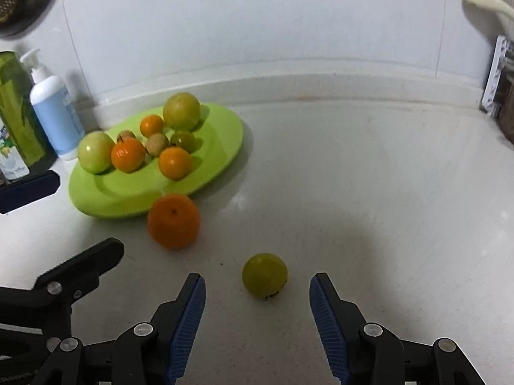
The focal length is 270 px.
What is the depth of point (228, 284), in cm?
18.2
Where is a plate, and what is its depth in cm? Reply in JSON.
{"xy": [228, 136], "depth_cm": 28.4}
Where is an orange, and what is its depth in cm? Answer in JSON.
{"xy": [173, 221], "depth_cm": 18.4}
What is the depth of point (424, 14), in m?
0.263
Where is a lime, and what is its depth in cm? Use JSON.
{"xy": [264, 274], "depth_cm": 16.1}
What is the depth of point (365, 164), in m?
0.260
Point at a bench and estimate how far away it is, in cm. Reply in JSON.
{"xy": [382, 213], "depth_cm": 21.4}
